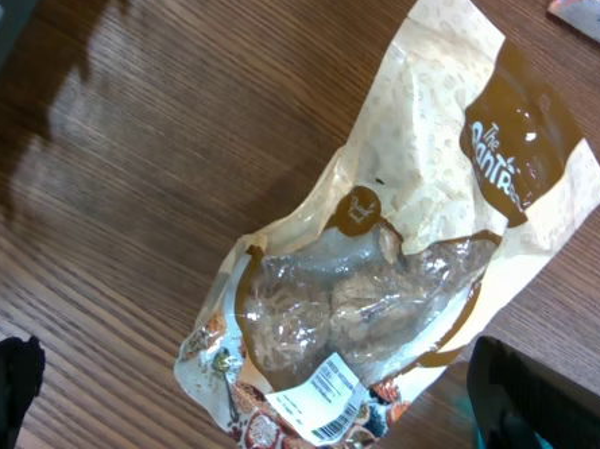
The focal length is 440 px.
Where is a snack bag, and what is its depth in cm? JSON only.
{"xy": [356, 291], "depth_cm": 18.6}
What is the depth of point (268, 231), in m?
0.20
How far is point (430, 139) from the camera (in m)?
0.17
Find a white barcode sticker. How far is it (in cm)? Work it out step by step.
Location: (318, 406)
Endpoints: (292, 425), (354, 375)
Size in pixels = √((354 - 292)² + (425 - 375)²) = 80 px
Real size ≈ 3.7 cm
Distance from the camera = focal length · real size / size in pixels = 440 · 3.7 / 80 = 20.4 cm
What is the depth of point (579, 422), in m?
0.06
